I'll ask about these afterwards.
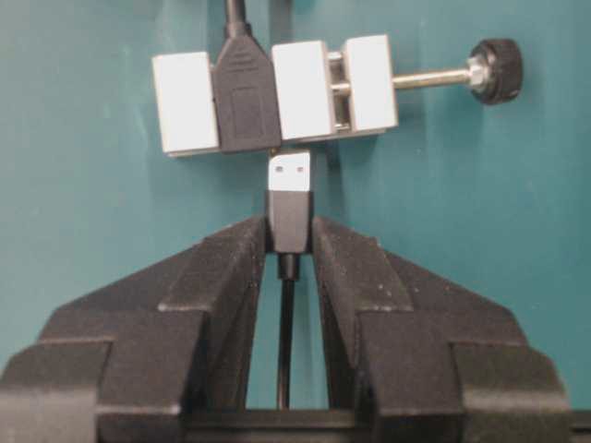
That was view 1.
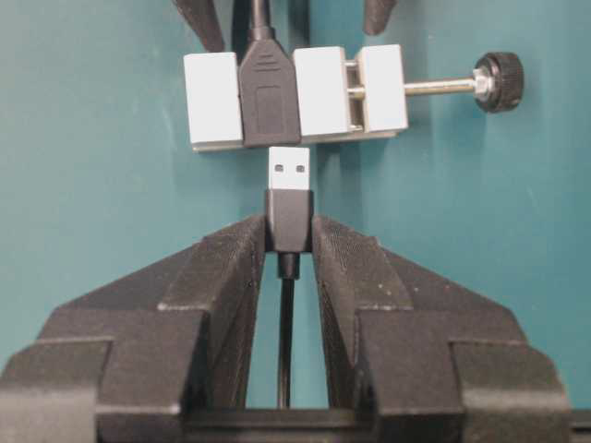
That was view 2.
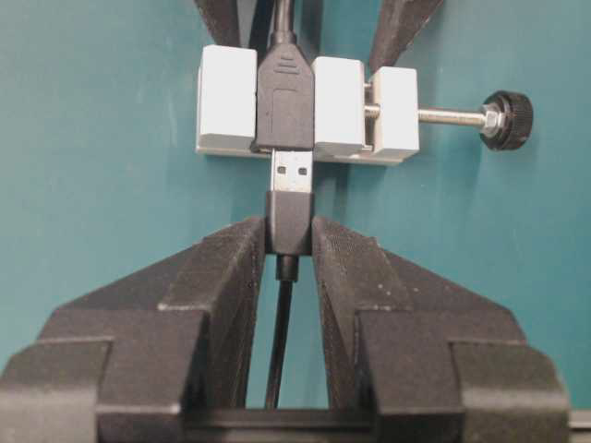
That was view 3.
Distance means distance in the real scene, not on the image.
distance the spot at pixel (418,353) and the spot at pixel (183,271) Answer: 1.8 inches.
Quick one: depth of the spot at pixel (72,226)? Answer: 7.0 inches.
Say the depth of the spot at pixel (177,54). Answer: 7.3 inches.
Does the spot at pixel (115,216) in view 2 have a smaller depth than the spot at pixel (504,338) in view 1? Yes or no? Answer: No.
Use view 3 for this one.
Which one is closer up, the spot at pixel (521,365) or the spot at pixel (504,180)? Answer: The spot at pixel (521,365).
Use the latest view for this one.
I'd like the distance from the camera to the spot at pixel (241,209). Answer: 7.5 inches.
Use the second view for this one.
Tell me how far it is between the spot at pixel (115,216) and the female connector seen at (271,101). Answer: 2.4 inches.
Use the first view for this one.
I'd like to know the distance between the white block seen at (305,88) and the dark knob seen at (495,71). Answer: 2.2 inches.
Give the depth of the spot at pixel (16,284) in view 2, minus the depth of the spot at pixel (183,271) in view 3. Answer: 3.3 inches.
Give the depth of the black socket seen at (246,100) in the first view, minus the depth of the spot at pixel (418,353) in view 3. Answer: 3.5 inches.
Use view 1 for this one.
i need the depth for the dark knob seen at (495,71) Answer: 6.8 inches.
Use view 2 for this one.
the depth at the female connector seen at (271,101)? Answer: 7.0 inches.
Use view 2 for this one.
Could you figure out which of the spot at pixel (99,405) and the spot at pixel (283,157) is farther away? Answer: The spot at pixel (283,157).
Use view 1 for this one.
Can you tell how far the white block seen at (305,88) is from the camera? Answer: 6.5 inches.
